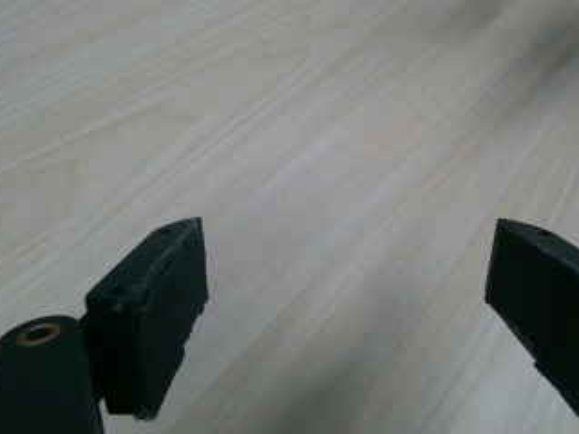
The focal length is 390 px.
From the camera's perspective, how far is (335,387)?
0.429 feet

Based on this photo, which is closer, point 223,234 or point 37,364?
point 37,364

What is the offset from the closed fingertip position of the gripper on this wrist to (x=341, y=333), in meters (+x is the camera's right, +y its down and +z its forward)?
(0.002, 0.034, 0.028)

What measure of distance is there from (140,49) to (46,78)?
0.157ft

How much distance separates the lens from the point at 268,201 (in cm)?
16.9

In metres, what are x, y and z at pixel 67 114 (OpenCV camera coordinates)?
(-0.103, -0.048, 0.189)

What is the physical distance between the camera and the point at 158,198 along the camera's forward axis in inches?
6.58

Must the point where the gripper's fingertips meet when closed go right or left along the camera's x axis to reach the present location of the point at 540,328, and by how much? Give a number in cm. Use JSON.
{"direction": "right", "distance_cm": 3.5}

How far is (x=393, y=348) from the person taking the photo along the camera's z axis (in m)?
0.138

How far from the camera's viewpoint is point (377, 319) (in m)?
0.144

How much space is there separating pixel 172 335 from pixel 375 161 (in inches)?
5.22

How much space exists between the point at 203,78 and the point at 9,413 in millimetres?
185

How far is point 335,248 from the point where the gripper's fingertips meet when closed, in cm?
4.6

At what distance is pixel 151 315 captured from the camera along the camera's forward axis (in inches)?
2.70

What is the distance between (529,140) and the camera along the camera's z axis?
197 mm

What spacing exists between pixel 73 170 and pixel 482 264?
0.176m

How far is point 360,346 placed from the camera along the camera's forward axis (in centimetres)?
13.8

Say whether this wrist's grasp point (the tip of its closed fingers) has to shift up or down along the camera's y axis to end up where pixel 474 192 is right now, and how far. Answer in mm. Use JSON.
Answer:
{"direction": "up", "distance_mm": 19}

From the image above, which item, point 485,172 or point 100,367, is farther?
point 485,172

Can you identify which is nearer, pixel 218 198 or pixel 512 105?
pixel 218 198

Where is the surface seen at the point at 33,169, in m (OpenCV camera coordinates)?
(-0.108, -0.020, 0.172)

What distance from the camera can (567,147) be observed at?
0.196 meters

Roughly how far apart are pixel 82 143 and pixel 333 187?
11.4cm

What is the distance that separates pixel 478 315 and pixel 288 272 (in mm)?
75

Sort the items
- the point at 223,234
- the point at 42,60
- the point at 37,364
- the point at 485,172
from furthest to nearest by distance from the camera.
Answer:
the point at 42,60
the point at 485,172
the point at 223,234
the point at 37,364

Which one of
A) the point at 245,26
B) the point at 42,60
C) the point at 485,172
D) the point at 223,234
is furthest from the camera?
the point at 245,26

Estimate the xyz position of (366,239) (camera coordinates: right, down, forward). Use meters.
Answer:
(0.032, 0.009, 0.161)
